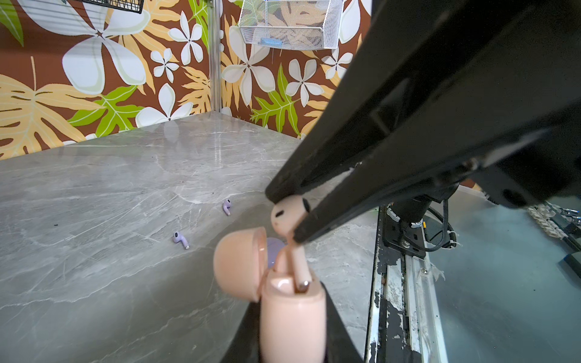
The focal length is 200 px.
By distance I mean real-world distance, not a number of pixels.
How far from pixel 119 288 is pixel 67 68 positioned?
52.3 cm

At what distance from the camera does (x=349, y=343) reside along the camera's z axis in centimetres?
6.3

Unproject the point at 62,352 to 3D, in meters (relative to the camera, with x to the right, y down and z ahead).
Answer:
(-0.215, 0.153, 0.193)

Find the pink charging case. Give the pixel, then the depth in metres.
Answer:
[293, 317], 0.056 metres

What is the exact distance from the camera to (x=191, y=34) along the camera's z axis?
714 millimetres

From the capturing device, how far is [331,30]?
23.07 inches

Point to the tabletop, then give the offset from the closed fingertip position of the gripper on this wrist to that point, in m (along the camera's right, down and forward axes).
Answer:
(126, 220), offset (-0.264, 0.011, 0.235)

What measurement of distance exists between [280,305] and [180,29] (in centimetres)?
86.9

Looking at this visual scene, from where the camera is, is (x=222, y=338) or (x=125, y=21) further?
(x=125, y=21)

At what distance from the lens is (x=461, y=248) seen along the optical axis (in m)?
0.401

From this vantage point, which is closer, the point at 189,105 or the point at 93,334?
the point at 93,334

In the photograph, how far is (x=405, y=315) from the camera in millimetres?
280

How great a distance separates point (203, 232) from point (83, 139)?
0.485 metres

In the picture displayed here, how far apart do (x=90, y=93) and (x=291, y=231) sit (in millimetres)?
711

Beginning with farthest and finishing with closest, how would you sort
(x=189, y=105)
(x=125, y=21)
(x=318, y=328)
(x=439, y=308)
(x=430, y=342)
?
(x=189, y=105), (x=125, y=21), (x=439, y=308), (x=430, y=342), (x=318, y=328)

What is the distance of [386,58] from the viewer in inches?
2.23

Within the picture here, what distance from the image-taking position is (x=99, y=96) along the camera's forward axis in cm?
53.7

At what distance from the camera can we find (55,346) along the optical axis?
19.5 centimetres

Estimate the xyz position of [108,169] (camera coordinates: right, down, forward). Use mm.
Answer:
(-382, -21, 431)
